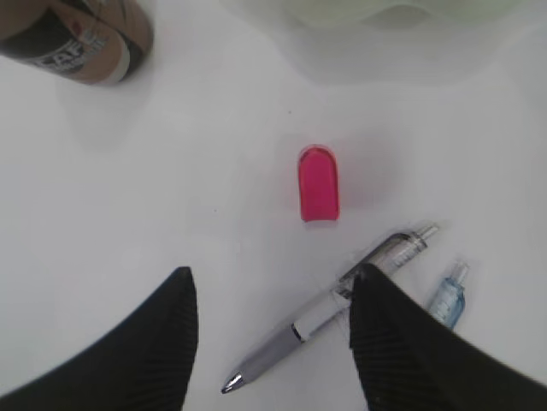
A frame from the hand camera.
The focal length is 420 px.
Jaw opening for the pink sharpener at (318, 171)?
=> 1.9 centimetres
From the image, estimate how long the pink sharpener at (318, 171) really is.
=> 3.7 centimetres
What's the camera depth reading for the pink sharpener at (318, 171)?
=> 20.1 centimetres
